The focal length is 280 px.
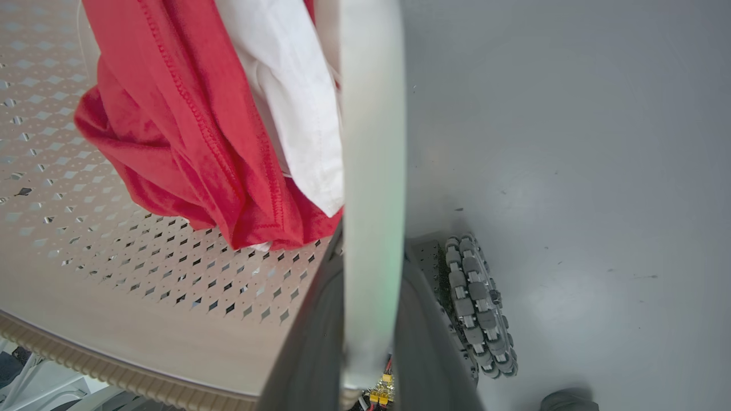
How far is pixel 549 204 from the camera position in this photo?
230mm
